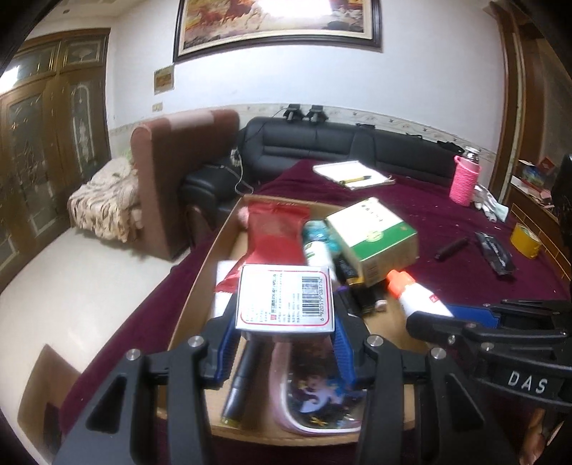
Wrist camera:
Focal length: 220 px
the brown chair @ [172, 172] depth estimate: 113.7 centimetres
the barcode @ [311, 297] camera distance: 10.0 centimetres
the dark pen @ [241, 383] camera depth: 12.3 centimetres
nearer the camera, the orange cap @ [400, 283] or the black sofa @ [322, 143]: the orange cap
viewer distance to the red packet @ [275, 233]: 22.1 centimetres
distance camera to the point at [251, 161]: 150.6 centimetres
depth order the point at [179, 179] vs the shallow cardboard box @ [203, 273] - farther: the point at [179, 179]
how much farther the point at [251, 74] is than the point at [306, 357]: 132.0 centimetres
